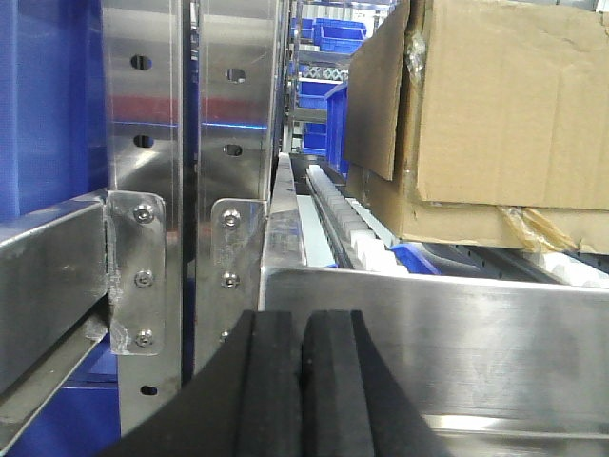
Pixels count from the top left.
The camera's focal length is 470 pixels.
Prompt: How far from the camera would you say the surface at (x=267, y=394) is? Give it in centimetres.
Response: 7.9 cm

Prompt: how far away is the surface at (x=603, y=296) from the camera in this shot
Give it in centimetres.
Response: 21.8 cm

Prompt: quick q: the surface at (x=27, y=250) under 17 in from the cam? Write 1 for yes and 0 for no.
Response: 1

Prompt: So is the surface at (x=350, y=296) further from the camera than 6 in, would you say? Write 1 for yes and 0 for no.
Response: 1

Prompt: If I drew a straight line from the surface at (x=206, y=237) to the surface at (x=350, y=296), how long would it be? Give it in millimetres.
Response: 142 mm

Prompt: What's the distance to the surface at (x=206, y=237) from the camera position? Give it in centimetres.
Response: 32.8 cm

